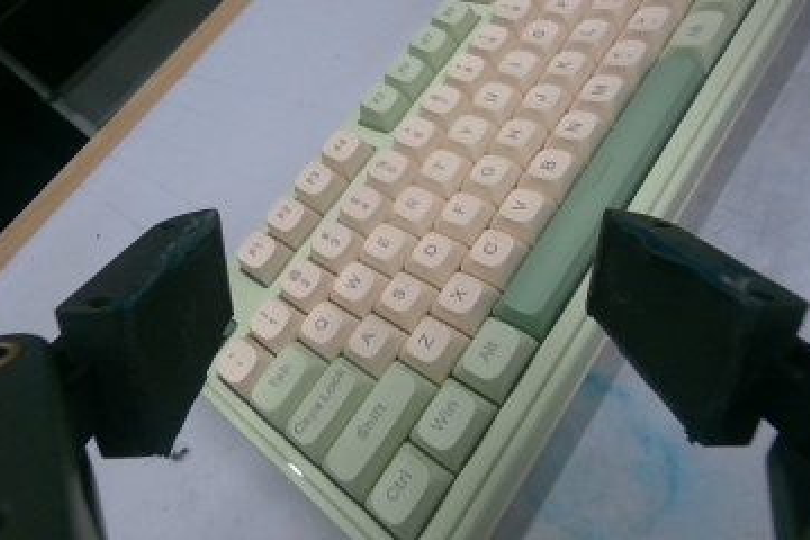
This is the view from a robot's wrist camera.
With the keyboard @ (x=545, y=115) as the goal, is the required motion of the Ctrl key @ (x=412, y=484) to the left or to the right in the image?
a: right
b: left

a

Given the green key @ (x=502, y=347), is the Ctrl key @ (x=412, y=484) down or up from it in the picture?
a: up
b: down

b

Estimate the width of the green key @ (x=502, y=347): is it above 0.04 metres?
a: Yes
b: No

b

